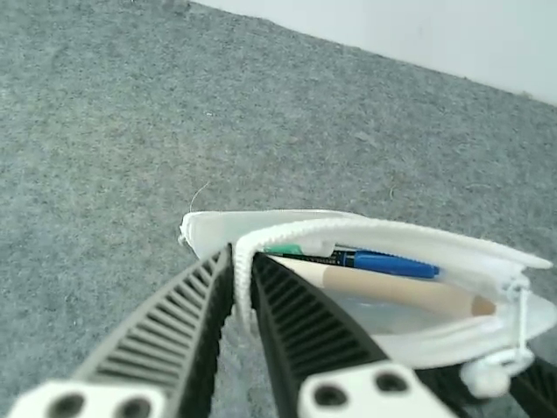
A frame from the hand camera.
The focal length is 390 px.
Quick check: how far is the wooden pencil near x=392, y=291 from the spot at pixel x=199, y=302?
7.9 cm

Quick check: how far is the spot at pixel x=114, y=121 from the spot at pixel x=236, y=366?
22.6 cm

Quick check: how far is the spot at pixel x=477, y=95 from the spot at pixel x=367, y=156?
14.7 cm

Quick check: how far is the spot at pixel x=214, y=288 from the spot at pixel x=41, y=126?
29.8 cm

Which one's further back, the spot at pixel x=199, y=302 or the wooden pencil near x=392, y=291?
the wooden pencil near x=392, y=291

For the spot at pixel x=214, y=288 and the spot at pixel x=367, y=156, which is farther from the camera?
the spot at pixel x=367, y=156

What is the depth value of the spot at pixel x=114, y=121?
33.9 cm

